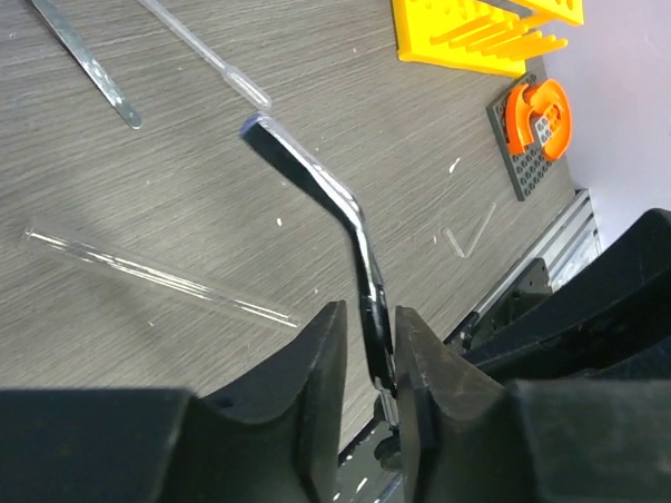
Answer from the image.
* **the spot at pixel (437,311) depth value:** 48 centimetres.
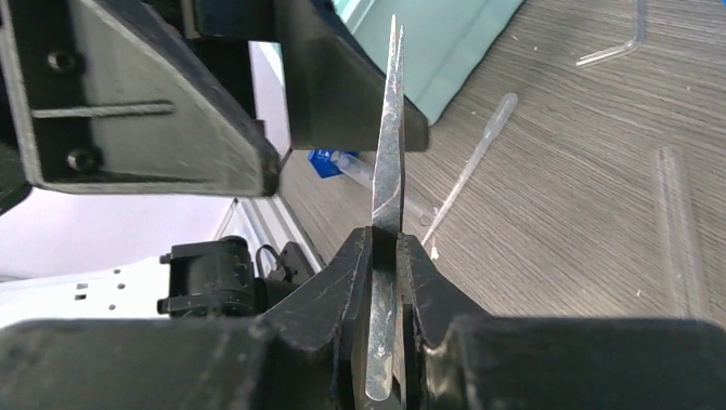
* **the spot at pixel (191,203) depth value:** 74 centimetres.
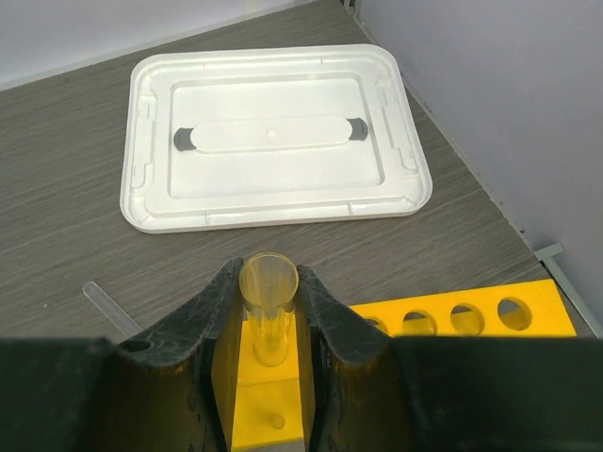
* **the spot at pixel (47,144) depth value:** 41 centimetres.
